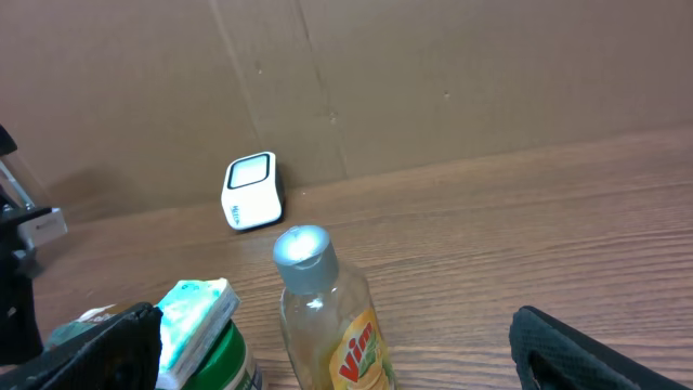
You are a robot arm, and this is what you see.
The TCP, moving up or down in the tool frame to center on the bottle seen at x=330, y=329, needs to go 2.8 inches down.
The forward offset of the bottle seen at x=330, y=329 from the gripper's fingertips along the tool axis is 2.6 inches.
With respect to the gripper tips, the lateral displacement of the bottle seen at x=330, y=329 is 0.3 inches to the left.
